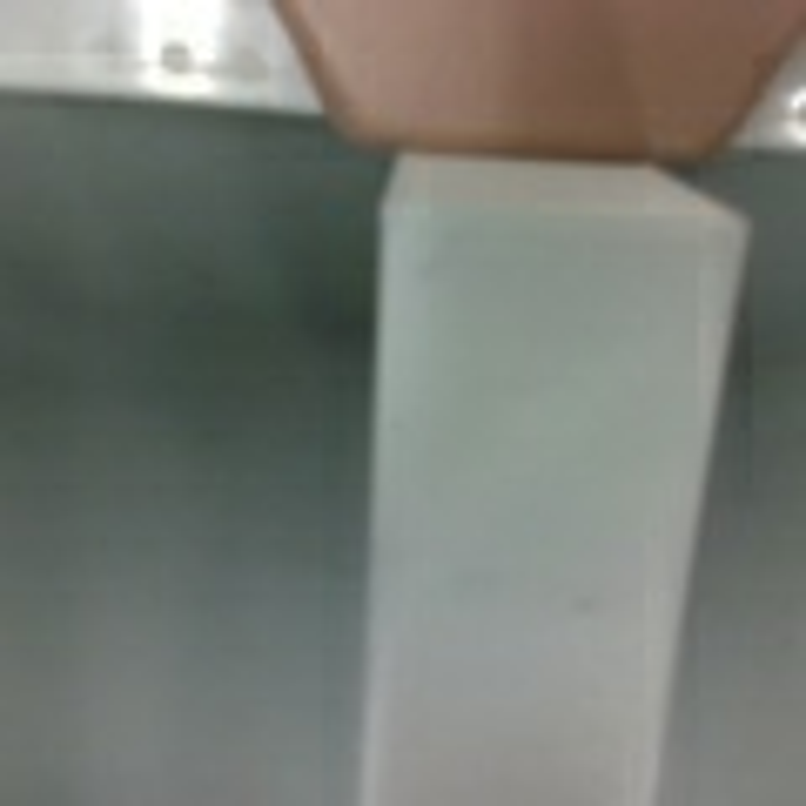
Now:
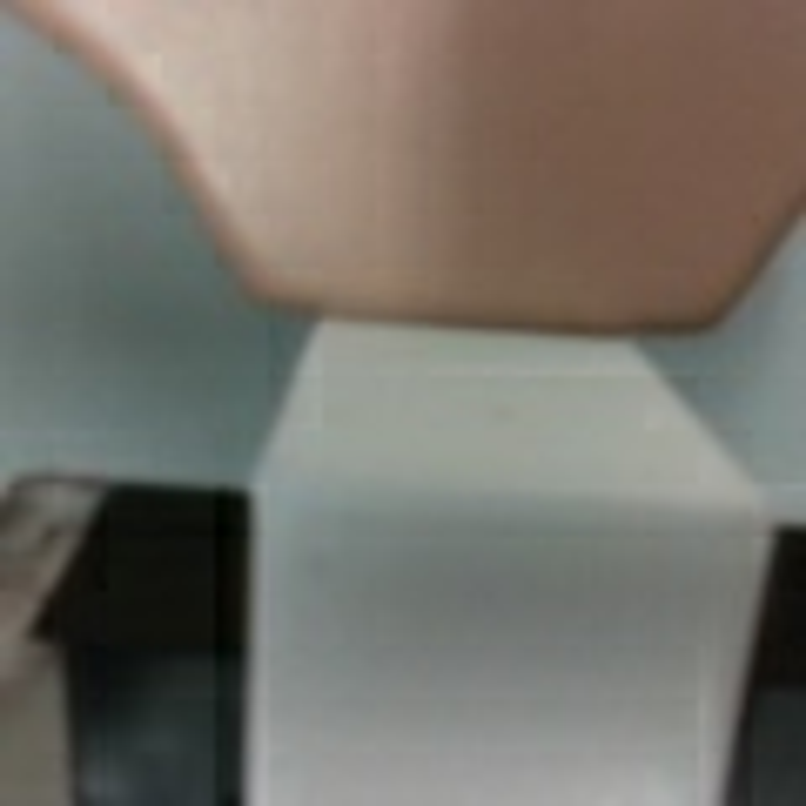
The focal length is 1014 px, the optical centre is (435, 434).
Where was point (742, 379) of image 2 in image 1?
out of view
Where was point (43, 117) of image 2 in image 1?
out of view
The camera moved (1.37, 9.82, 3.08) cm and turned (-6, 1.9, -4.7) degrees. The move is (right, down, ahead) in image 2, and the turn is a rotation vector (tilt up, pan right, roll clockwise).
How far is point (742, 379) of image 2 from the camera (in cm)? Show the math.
Match in image 1: out of view, so can't triangulate
Depth ≈ 15.5 cm
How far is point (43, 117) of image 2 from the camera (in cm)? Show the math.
Match in image 1: out of view, so can't triangulate
Depth ≈ 14.2 cm
